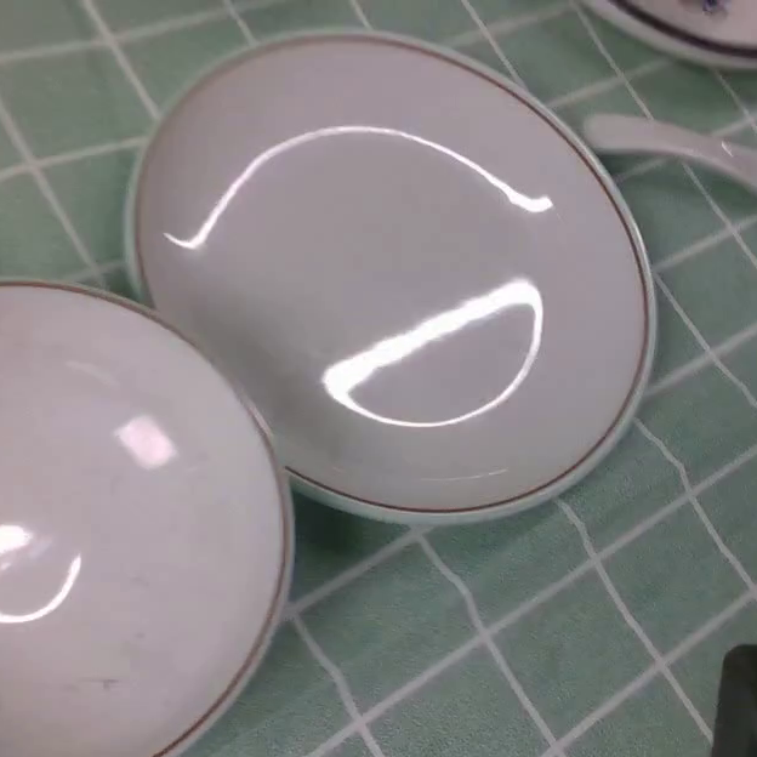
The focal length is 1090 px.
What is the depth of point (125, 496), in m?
0.303
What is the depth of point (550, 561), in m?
0.350
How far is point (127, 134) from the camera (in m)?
0.363
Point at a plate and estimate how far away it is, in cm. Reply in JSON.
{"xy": [385, 240], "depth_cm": 36.9}
